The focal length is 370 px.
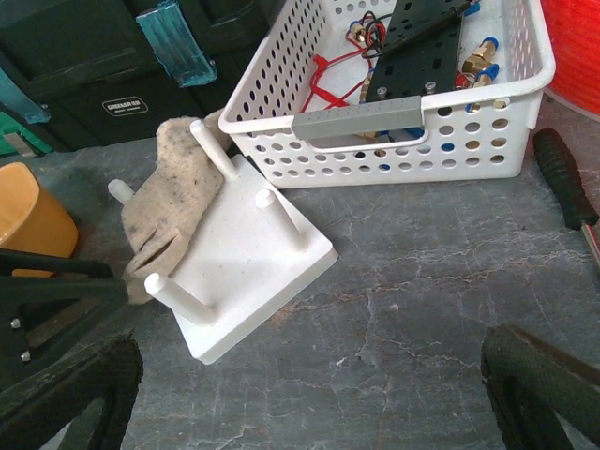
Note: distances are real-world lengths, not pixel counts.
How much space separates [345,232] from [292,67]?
0.189 meters

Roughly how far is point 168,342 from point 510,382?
0.241 metres

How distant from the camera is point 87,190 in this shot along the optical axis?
444 millimetres

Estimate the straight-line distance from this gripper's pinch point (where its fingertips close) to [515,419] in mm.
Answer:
51

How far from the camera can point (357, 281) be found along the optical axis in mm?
243

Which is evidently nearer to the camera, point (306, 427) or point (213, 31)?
point (306, 427)

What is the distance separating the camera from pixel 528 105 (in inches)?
7.67

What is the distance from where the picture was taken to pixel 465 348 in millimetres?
197

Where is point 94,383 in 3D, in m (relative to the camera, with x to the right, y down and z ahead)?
(-0.043, 0.034, 0.077)

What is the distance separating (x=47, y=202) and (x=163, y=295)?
227 millimetres

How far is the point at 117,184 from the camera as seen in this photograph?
0.282 meters

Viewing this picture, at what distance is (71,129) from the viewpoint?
0.472 metres

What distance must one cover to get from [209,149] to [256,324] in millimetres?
152

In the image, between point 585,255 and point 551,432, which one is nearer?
point 551,432

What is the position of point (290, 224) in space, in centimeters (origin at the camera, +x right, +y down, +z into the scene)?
(-0.5, 0.1, 23.4)

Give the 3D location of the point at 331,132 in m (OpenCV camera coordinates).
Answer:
(0.021, -0.057, 0.227)

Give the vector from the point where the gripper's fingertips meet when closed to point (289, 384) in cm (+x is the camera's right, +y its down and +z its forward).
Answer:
(-0.6, 6.4, 12.3)

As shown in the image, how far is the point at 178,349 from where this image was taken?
262mm

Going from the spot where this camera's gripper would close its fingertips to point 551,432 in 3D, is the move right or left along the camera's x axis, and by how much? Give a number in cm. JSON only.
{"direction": "right", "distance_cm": 5.3}

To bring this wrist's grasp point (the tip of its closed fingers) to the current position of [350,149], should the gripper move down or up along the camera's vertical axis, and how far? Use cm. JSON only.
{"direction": "up", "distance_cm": 8.4}

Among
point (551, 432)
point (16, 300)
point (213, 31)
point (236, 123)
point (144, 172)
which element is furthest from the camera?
point (144, 172)

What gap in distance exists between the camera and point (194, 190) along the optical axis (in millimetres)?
294

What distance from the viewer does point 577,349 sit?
0.586 ft

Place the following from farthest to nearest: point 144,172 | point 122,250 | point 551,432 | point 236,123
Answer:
point 144,172 > point 122,250 > point 236,123 > point 551,432

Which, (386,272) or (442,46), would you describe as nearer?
(386,272)

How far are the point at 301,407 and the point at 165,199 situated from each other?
0.184 m

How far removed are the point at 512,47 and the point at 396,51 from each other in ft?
0.310
